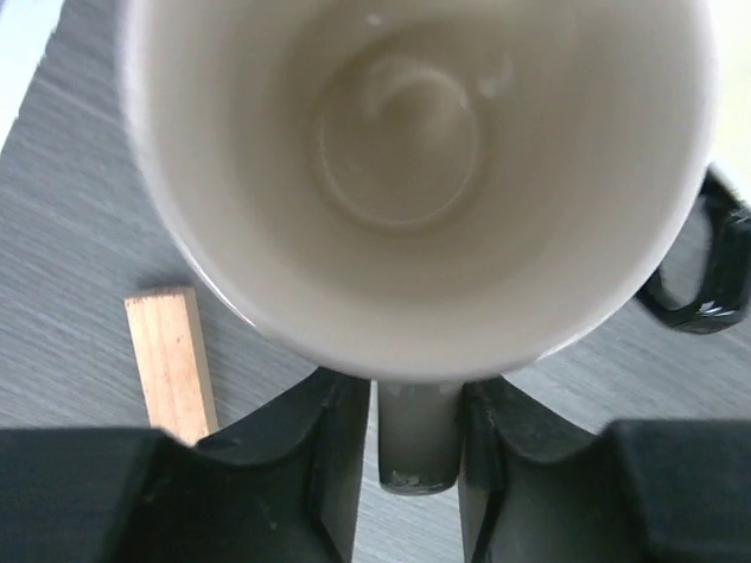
[request] With x increasing toward the image's left edge, which of the mug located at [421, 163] or the handle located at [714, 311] has the larger x?
[reply] the mug
[request] If the image is covered over from the top downward, is the mug hidden before the handle?
[reply] yes
[request] If a robot told to pick up whichever of the mug or the handle is on the right grabbed the wrong one, which did it grab?
[reply] the mug
[request] If you swept your eyes up from the bottom edge of the picture, which of the mug or the handle would you come to first?
[reply] the handle
